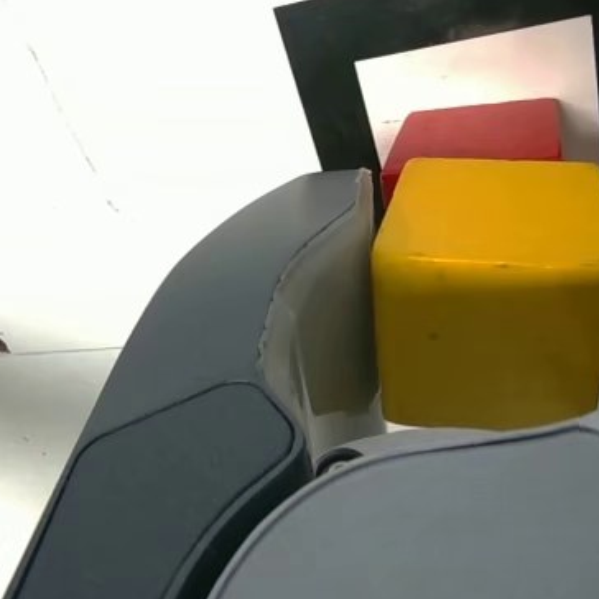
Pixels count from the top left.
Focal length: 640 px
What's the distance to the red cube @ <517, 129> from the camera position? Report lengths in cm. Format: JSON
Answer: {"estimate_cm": 15.4}
